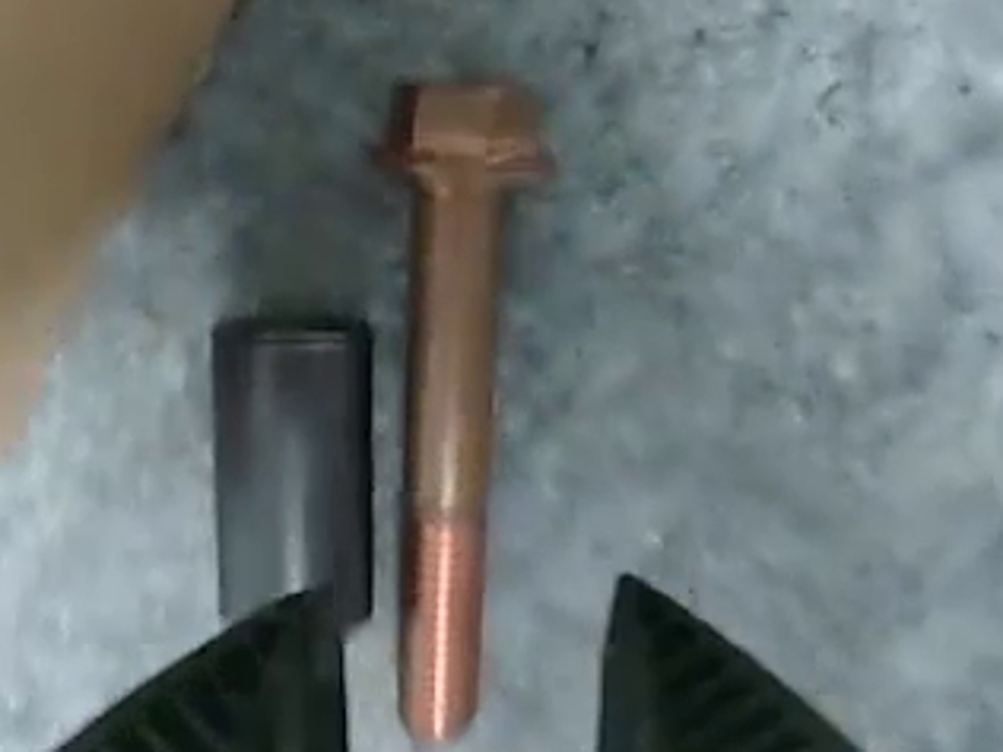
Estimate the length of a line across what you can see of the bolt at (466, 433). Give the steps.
Actual span: about 7.3 cm
Edge pixels: (466, 84), (466, 718)
Apparent span = 718 - 84 = 634 px
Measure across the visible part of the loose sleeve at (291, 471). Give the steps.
Actual span: about 1.7 cm
Edge pixels: (214, 471), (372, 471)
Apparent span = 372 - 214 = 158 px
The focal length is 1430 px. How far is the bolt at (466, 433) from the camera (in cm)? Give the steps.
Depth = focal length * actual span / apparent span = 1430 * 7.3 / 634 = 16.5 cm
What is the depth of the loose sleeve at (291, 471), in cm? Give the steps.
Depth = focal length * actual span / apparent span = 1430 * 1.7 / 158 = 15.4 cm
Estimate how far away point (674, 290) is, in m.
0.161
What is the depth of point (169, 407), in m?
0.172
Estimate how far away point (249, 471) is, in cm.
15.5
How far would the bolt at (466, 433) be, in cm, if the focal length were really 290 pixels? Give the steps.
Depth = focal length * actual span / apparent span = 290 * 7.3 / 634 = 3.3 cm
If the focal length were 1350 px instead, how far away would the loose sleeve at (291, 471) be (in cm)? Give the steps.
Depth = focal length * actual span / apparent span = 1350 * 1.7 / 158 = 14.5 cm
